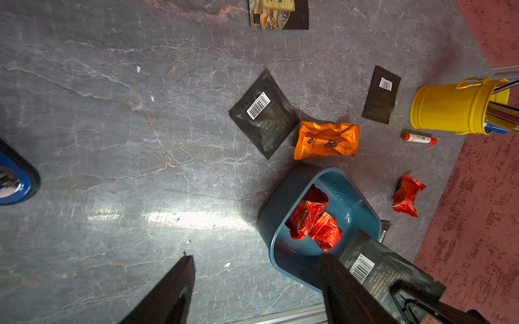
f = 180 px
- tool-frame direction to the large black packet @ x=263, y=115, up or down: up
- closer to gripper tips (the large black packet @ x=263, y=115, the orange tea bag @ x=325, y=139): large black packet
